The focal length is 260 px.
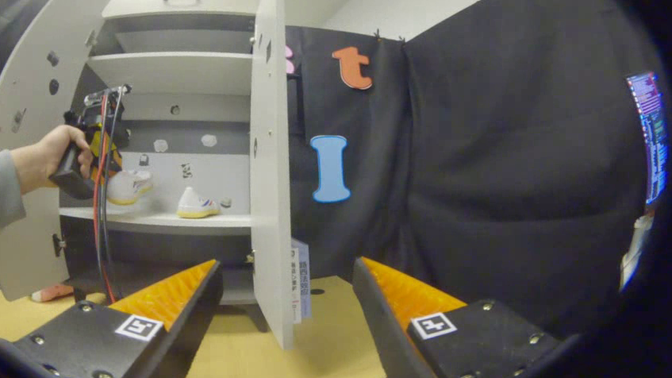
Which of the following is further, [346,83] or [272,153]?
[346,83]

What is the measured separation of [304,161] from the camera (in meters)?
1.024

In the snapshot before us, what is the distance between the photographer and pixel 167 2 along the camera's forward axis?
0.404m

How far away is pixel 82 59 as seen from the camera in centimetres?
29.5

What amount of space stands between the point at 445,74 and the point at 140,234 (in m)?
1.404

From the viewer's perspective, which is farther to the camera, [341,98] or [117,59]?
[341,98]

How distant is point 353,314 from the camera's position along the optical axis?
0.671m

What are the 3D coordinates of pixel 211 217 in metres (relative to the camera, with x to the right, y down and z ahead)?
(-0.278, 0.080, 0.526)

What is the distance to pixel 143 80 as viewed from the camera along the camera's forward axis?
1.739ft

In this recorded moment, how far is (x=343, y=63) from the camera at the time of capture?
1.116 meters

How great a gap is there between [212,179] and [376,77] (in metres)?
0.962

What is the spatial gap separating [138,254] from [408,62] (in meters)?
1.568

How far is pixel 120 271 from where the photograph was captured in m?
0.472

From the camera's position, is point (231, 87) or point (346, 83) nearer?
point (231, 87)

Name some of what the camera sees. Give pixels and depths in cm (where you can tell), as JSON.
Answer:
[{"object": "shoe", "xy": [128, 184], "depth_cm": 36.3}, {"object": "shelf", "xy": [159, 220], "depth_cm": 40.9}, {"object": "wooden worktop", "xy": [270, 375]}]

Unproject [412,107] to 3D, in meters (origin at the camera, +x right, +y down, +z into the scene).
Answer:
(0.406, -0.453, 1.208)

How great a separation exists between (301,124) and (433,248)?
0.855 meters

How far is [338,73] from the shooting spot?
1.105 meters
